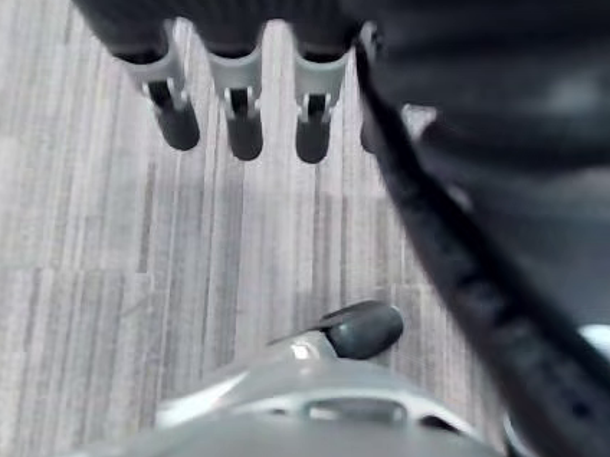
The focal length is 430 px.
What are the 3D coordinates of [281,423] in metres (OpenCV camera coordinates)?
(-0.010, 0.083, 0.190)

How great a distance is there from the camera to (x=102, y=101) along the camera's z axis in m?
0.574

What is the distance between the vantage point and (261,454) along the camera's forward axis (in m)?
0.166

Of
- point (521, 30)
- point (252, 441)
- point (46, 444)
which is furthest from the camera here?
point (46, 444)

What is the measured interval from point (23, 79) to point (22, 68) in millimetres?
17

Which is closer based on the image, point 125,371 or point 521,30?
point 521,30

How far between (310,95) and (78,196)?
0.492 meters

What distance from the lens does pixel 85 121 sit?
0.568 metres

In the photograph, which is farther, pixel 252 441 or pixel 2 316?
pixel 2 316

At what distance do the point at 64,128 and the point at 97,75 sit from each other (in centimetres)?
8.5

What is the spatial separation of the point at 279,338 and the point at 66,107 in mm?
412

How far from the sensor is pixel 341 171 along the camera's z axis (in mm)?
583

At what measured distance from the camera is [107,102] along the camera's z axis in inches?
22.62

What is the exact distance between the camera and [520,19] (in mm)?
60

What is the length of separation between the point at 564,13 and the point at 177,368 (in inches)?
21.21

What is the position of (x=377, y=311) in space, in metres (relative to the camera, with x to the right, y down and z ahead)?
(0.089, 0.102, 0.543)

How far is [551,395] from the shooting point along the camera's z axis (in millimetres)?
88

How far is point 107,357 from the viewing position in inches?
20.61

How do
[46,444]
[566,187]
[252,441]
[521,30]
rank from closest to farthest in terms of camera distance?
[521,30]
[566,187]
[252,441]
[46,444]

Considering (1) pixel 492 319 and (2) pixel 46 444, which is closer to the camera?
(1) pixel 492 319

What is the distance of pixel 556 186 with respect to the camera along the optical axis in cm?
8.3

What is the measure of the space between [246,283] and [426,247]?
458mm

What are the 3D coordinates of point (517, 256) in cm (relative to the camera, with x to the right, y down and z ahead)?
(4.7, 0.6, 9.8)
